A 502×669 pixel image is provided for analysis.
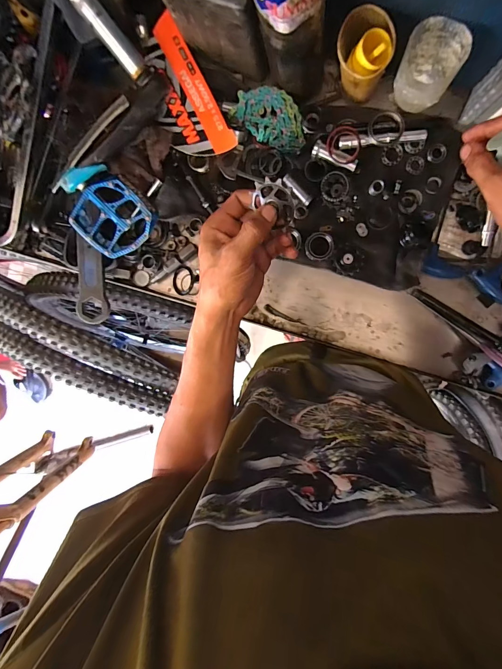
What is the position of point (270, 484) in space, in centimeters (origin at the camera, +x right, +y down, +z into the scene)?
(1.8, 11.6, 25.1)

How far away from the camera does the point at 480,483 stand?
0.739ft

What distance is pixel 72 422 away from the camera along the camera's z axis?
180.6cm

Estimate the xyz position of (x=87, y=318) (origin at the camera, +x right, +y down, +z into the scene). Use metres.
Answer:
(-0.254, -0.028, 0.534)

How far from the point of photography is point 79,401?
176.4cm

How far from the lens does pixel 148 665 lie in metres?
0.169

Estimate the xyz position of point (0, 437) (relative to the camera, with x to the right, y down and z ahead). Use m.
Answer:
(-1.213, 0.503, 1.712)

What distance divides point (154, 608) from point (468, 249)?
565 mm

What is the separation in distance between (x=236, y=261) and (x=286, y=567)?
9.26 inches

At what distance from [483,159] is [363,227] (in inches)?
8.23

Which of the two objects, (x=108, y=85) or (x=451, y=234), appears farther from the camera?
(x=108, y=85)

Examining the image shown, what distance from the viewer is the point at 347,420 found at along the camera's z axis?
323 mm

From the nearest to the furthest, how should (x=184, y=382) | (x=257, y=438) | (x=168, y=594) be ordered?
(x=168, y=594), (x=257, y=438), (x=184, y=382)

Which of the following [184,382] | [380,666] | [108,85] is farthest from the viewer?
[108,85]

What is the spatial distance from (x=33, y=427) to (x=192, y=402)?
69.57 inches

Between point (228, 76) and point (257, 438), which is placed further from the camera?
point (228, 76)

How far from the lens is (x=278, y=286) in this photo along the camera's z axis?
0.528 m

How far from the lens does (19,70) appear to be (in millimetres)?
448

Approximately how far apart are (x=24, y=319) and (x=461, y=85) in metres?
0.967

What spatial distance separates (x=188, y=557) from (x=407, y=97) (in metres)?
0.594

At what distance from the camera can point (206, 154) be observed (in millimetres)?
500

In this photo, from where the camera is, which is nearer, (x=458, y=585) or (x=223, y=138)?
(x=458, y=585)

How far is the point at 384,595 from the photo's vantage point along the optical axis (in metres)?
0.163
